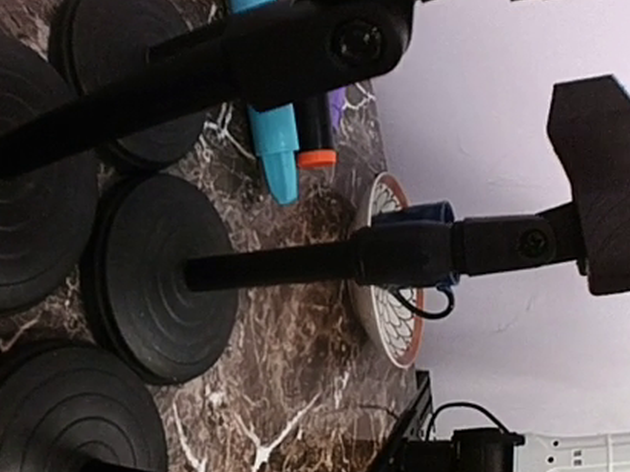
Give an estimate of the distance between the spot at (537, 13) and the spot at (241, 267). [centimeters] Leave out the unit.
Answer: 65.2
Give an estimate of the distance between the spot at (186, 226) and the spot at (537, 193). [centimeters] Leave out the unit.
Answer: 57.9
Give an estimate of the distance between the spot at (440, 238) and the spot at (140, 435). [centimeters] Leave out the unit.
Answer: 15.0
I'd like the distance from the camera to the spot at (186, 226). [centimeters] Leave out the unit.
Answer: 26.3
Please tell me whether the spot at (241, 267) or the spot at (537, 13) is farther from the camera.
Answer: spot at (537, 13)
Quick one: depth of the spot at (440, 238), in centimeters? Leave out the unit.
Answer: 19.8
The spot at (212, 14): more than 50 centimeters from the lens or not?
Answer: No.
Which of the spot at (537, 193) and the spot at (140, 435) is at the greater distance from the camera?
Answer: spot at (537, 193)
